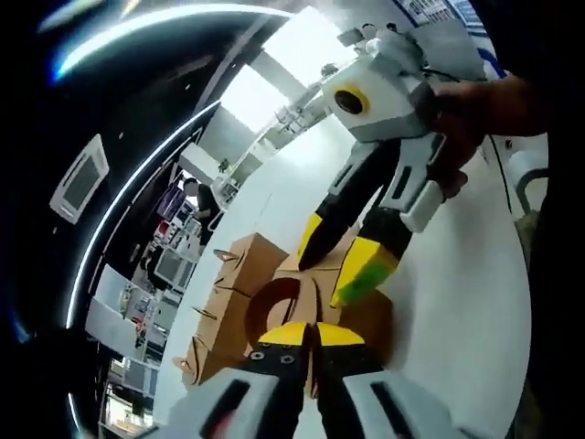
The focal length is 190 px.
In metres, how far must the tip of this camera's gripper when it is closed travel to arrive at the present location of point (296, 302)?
0.022

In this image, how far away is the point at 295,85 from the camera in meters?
3.300

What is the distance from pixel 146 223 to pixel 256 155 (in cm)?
393.1

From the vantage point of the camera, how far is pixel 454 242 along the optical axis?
15.8cm

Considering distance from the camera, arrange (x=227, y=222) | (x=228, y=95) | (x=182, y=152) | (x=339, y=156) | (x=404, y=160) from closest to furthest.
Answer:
1. (x=404, y=160)
2. (x=339, y=156)
3. (x=227, y=222)
4. (x=228, y=95)
5. (x=182, y=152)

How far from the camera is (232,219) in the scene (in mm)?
868

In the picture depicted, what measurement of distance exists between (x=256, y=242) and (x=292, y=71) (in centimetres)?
448.5

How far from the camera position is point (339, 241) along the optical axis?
17.3cm

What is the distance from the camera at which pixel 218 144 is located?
5.034 metres

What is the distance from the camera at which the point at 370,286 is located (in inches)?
4.39

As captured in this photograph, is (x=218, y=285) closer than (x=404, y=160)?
No

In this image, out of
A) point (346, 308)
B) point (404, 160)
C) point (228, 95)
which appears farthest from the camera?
point (228, 95)

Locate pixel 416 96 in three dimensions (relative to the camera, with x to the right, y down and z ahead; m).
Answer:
(0.063, -0.081, 0.077)

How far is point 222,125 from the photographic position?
450.3 cm

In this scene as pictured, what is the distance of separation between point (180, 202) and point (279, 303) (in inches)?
129.62

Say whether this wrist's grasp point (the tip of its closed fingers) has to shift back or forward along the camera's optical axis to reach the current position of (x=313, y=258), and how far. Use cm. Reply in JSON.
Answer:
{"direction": "forward", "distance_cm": 4.5}

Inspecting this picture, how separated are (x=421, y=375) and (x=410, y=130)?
188mm

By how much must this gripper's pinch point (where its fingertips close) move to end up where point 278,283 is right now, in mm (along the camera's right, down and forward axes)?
(-21, -13, 23)

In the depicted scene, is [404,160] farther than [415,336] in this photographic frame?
No

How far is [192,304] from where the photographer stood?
25.52 inches

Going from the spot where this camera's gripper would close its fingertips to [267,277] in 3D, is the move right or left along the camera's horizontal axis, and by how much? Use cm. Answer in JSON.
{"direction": "left", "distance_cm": 6.2}

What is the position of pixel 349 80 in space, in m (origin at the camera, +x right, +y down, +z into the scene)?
(0.026, -0.099, 0.091)

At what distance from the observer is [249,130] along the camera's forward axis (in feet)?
14.839

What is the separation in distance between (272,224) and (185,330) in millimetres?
554

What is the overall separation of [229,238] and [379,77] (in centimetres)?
73.5

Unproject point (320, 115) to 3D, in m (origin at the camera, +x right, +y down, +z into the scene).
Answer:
(0.263, -2.543, 3.510)

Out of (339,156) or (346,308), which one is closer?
(346,308)
